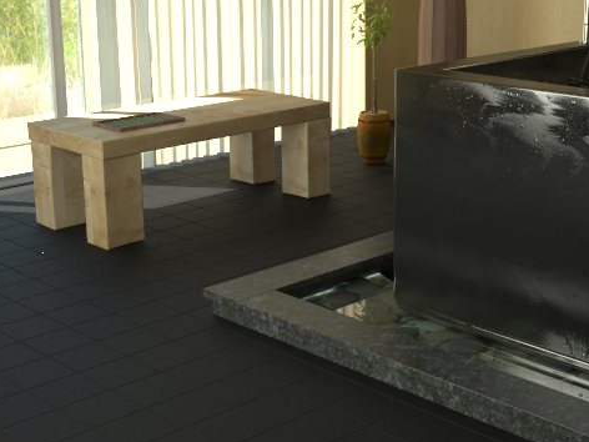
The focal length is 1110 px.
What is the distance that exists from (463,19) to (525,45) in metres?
0.84

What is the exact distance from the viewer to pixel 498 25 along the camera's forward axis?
6.18 meters

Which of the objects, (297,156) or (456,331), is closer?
(456,331)

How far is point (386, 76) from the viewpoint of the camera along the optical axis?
624 centimetres

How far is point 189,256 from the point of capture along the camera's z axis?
3.96m

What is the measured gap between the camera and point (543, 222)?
2873 millimetres

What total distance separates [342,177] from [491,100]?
7.02 ft

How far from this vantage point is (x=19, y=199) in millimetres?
4774

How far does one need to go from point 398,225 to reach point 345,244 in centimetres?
80

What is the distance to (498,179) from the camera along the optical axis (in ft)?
9.70

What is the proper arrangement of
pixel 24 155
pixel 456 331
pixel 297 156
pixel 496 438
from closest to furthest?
pixel 496 438 → pixel 456 331 → pixel 297 156 → pixel 24 155

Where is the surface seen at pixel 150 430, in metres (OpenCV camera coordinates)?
(-0.34, 0.50, 2.68)

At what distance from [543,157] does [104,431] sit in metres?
1.29

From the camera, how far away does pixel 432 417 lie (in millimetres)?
2695

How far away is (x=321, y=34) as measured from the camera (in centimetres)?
579

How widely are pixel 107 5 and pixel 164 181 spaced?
0.81 metres

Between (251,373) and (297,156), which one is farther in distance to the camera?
(297,156)

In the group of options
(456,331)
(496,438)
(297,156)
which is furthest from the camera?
(297,156)

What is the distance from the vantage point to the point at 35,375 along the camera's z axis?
3.01 m

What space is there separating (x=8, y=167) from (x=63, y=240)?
3.06ft

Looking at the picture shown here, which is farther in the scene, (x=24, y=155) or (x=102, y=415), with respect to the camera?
(x=24, y=155)

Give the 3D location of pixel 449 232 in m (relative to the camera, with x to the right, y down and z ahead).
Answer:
(0.44, 0.03, 3.13)

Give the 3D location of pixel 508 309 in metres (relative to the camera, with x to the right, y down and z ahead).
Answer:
(0.59, 0.24, 3.02)
